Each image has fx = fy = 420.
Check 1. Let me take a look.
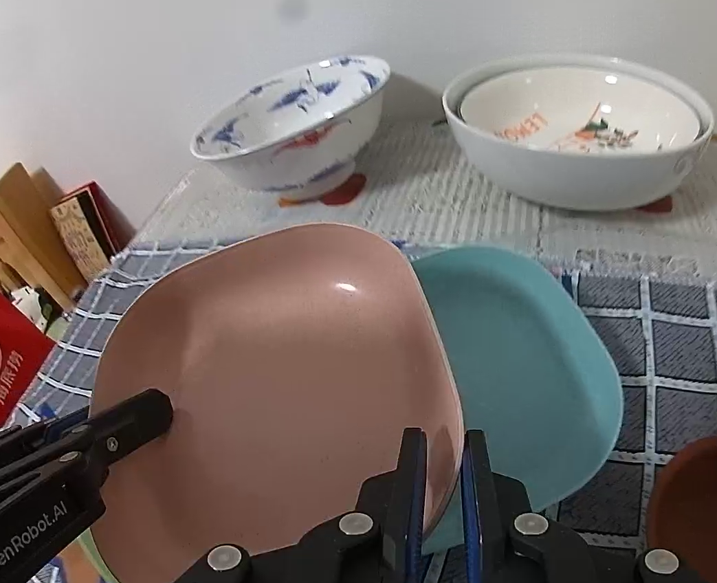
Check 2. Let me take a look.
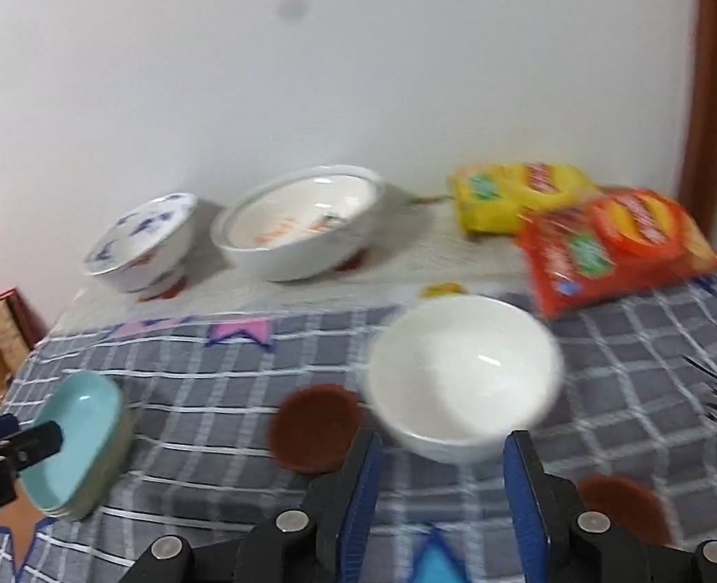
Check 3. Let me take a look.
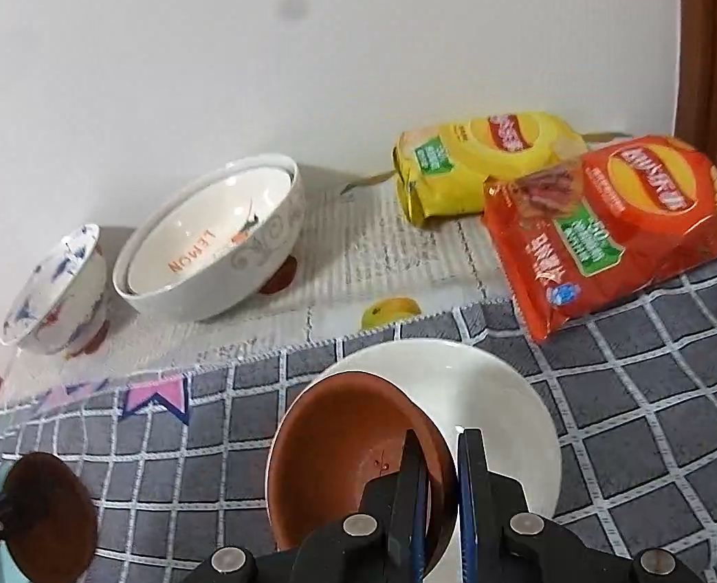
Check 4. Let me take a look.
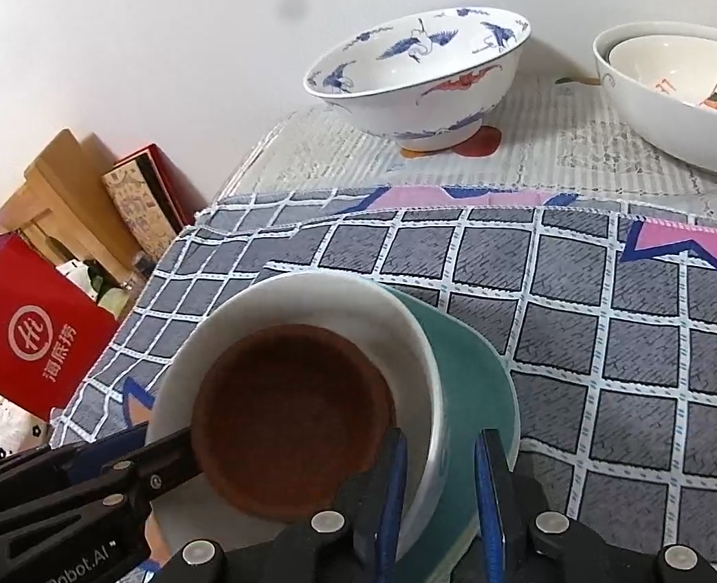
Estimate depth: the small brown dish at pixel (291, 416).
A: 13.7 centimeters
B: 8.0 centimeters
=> A
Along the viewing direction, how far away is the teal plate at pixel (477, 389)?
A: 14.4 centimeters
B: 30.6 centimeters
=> A
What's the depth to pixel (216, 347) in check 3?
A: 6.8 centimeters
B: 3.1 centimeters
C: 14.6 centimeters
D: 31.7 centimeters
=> D
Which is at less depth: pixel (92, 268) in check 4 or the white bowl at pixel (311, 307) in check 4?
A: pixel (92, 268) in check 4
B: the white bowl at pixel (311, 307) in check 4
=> B
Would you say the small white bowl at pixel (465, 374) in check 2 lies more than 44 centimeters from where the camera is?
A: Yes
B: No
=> B
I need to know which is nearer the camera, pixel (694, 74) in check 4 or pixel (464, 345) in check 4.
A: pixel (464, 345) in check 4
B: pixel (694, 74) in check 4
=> A
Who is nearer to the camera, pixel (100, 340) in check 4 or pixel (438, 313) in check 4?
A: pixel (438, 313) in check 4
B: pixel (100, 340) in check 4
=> A
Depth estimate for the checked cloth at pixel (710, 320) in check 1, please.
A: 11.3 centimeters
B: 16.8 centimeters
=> B
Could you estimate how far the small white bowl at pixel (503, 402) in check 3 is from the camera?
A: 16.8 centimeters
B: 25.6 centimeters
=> A
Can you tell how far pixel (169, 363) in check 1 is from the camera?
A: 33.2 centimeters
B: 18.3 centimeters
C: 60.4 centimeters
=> B
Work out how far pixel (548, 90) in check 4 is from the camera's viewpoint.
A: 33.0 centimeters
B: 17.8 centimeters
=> A
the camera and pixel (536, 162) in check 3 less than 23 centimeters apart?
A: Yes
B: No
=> B
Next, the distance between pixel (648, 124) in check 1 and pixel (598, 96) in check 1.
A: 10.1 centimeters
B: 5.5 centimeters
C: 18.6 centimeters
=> B
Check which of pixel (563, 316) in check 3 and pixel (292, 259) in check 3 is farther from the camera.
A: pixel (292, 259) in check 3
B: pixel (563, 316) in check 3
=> A
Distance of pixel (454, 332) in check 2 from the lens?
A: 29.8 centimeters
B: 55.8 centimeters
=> A
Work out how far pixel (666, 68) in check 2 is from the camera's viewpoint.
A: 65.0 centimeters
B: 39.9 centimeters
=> B
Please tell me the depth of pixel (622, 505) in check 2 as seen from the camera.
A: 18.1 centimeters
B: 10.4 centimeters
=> A
